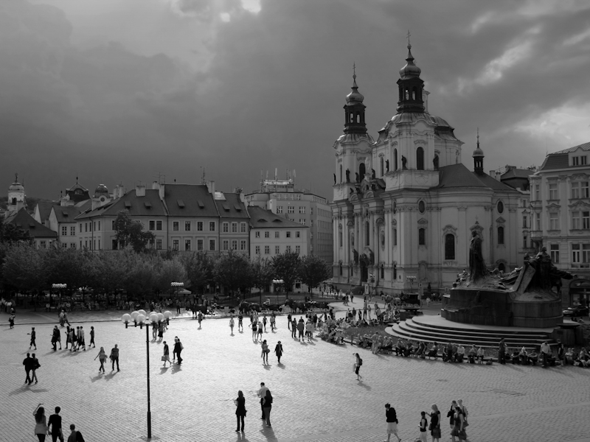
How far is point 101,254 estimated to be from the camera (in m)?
70.4

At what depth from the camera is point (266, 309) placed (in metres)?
61.3

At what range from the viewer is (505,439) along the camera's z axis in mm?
19306

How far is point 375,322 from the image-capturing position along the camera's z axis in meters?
47.9

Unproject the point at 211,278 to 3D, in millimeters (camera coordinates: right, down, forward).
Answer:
(-9714, 6634, 77474)

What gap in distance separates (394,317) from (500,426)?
28770mm

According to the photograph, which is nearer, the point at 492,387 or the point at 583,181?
the point at 492,387

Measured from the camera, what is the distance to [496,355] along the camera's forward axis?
33.3 m

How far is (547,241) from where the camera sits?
5869cm

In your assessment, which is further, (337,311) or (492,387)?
(337,311)

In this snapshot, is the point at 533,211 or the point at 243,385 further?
the point at 533,211

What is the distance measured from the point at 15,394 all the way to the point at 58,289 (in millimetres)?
42406

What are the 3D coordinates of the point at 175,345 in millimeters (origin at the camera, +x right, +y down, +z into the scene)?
(-5892, 6147, 33000)

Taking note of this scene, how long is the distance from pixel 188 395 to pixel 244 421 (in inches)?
183

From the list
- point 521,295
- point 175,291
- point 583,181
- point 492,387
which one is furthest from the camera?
point 175,291

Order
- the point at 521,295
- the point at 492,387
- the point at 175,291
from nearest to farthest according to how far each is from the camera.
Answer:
the point at 492,387 < the point at 521,295 < the point at 175,291

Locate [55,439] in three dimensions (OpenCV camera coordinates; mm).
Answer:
(-6561, 5995, 18237)

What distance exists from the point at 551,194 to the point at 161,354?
38832mm

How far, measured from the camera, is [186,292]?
6789 centimetres

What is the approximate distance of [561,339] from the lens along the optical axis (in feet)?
113

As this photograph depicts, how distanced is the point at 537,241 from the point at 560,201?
25.2ft

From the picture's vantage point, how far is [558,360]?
31.9 m

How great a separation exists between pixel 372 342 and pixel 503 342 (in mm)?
7485
